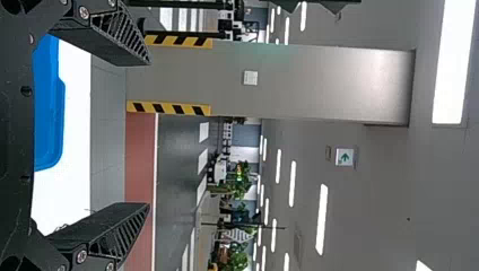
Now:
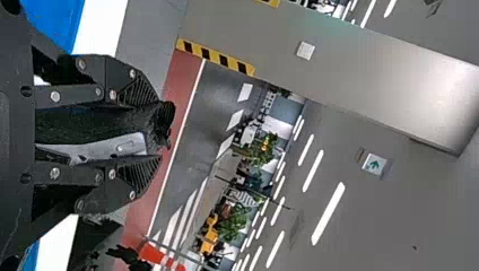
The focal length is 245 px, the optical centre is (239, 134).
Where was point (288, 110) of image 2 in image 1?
[248, 134]
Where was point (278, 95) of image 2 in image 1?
[234, 124]
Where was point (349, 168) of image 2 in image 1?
[325, 168]
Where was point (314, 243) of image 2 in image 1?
[321, 252]
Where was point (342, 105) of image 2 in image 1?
[299, 115]
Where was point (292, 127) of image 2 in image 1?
[257, 149]
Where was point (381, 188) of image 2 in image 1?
[358, 176]
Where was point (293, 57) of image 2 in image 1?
[241, 86]
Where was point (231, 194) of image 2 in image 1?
[222, 236]
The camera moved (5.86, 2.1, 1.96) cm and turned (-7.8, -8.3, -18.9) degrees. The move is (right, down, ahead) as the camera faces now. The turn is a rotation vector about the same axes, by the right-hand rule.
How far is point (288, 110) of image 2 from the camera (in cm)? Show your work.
Same point in image 1: (248, 134)
Lens distortion: small
With the camera's turn undone = (248, 134) rotated by (7.8, 8.3, 18.9) degrees = (289, 110)
Parallax in x = 289 − 288 = 1 px, too small to triangulate
Estimated depth ≈ 1451.8 cm
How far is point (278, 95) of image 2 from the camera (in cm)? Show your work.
Same point in image 1: (234, 124)
Lens distortion: small
With the camera's turn undone = (234, 124) rotated by (7.8, 8.3, 18.9) degrees = (278, 95)
Parallax in x = 278 − 278 = 0 px, too small to triangulate
Estimated depth ≈ 1458.6 cm
